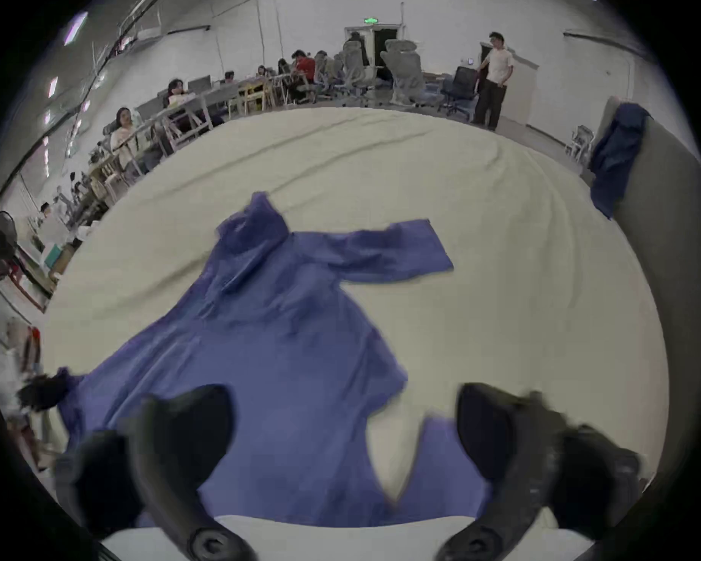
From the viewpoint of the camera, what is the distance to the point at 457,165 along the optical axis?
397 millimetres

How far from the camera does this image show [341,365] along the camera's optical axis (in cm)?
17.5

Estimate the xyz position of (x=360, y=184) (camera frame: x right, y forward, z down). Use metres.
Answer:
(0.016, 0.339, -0.160)

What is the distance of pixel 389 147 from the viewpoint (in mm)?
442

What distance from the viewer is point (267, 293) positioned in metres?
0.217

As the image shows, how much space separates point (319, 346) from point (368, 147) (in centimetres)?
45.0

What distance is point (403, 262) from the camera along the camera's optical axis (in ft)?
0.779

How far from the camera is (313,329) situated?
0.196 meters

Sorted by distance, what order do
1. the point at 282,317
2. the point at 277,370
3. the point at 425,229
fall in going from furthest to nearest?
the point at 425,229 → the point at 282,317 → the point at 277,370

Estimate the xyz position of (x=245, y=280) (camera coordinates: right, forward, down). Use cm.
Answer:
(-11.9, 22.6, 0.0)

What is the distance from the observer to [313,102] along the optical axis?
331.5 centimetres

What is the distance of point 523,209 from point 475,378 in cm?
34.8

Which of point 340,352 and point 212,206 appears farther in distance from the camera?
point 212,206

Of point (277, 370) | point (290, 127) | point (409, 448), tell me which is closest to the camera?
point (409, 448)

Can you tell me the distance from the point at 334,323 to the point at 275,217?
0.155m

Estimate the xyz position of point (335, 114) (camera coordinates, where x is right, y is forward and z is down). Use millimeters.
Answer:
(-59, 689, -657)

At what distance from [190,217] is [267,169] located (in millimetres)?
186

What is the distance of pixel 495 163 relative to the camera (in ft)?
1.398

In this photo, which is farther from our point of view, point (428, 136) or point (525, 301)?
point (428, 136)

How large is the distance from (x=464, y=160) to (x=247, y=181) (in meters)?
0.489

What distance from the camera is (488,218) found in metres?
0.289

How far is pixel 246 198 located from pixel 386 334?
32.4 centimetres

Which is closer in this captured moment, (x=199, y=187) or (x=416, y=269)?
(x=416, y=269)
